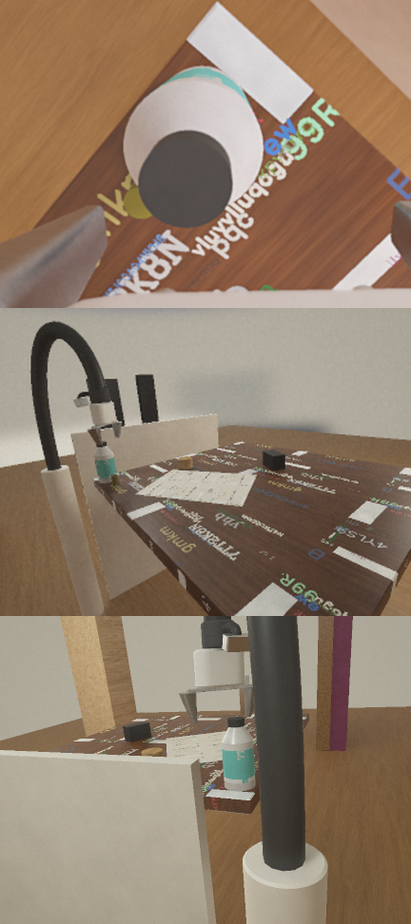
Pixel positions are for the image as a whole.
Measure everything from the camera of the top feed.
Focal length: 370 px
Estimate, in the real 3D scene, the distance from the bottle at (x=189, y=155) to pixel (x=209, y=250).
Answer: 16.9 centimeters.
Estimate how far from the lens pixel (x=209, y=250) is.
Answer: 26.9 centimeters.
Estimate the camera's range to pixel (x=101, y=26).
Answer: 88.0 centimeters.
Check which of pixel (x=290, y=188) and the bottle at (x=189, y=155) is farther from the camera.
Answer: Pixel (x=290, y=188).
